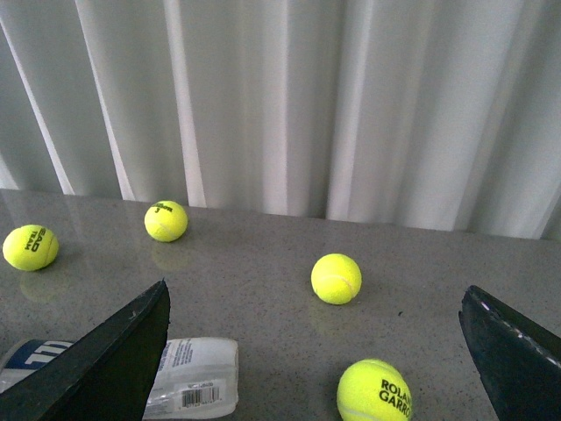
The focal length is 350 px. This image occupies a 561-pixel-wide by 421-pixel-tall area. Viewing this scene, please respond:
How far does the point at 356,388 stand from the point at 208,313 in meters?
0.224

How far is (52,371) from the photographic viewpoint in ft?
0.216

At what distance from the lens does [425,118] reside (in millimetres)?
577

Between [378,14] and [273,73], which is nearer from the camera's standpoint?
[378,14]

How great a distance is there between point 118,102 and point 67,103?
0.117 m

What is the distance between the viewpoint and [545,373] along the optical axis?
0.232 ft

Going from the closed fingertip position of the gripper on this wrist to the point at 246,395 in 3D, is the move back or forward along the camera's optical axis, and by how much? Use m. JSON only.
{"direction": "forward", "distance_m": 0.264}

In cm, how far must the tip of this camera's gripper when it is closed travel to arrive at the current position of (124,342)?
4.9

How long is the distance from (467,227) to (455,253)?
5.12 inches

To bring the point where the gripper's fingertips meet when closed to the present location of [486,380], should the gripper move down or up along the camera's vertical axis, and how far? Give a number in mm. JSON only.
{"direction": "down", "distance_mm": 20}

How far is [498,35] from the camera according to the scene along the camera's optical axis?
0.476 meters

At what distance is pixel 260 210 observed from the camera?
0.716m

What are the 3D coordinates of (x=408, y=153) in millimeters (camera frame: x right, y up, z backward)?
(228, 110, -621)

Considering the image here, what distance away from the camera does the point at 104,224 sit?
2.108 ft

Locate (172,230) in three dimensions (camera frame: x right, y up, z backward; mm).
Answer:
(-179, -25, -576)

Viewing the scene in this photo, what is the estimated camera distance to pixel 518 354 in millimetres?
77

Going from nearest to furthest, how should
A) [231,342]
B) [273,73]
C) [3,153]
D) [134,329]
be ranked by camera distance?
[134,329]
[231,342]
[273,73]
[3,153]

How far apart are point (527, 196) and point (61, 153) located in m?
0.867

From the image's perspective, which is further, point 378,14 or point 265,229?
point 265,229

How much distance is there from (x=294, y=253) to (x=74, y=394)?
20.51 inches

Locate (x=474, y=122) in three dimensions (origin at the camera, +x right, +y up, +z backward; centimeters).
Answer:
(30.3, 14.5, -54.1)

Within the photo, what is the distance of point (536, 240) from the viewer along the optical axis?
62.9cm

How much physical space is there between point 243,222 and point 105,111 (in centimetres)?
30.9

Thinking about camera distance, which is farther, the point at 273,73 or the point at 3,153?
the point at 3,153

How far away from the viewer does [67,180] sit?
0.714 m

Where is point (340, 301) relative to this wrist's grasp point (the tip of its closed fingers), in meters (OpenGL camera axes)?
(0.071, -0.091, -0.360)

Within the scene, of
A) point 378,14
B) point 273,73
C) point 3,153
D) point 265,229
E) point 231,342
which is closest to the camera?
point 231,342
